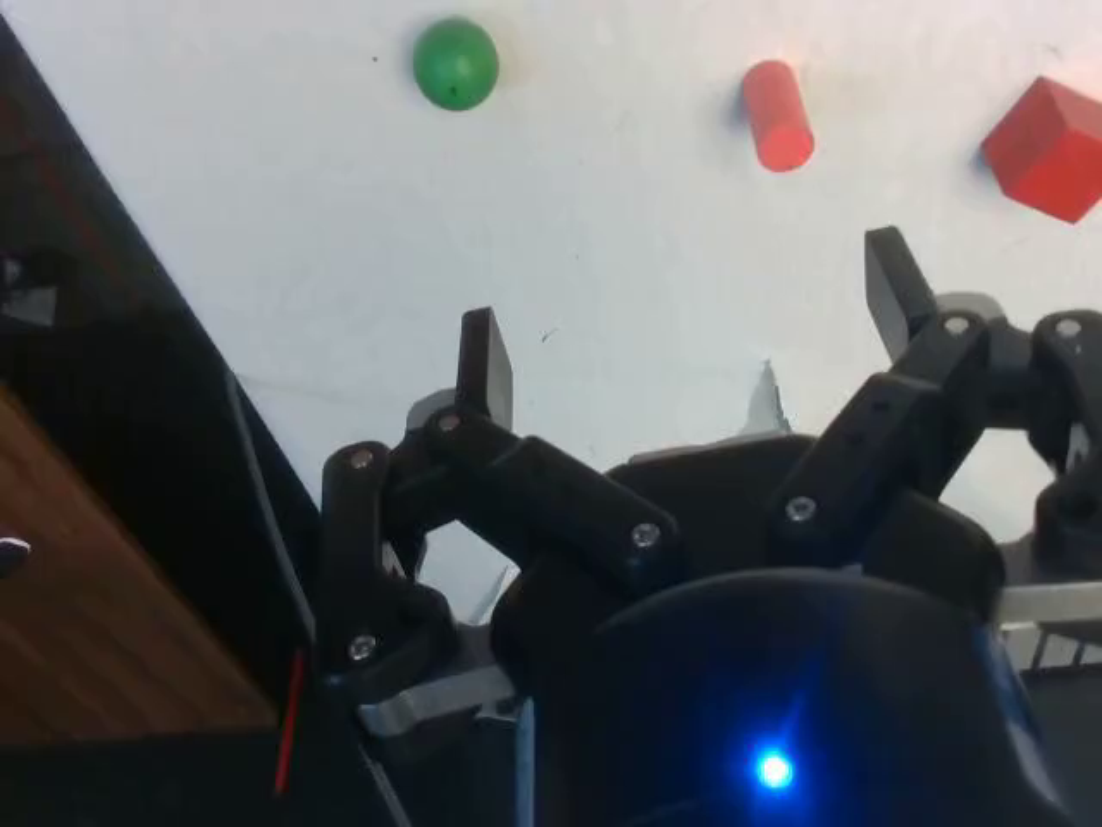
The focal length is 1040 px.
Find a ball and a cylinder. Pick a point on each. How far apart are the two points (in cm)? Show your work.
Ball: at (453, 62), depth ≈ 52.0 cm
Cylinder: at (777, 116), depth ≈ 52.5 cm
Gap in the image plane ≈ 16.3 cm
Depth gap = 52.5 - 52.0 = 0.5 cm
Straight-line distance = √(gap in the image plane² + depth gap²) = √(16.3² + 0.5²) = 16.3 cm
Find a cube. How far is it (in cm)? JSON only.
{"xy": [1046, 145], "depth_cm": 54.6}
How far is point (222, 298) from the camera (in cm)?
69.1
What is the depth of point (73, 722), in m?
1.167
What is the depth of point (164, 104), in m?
0.582
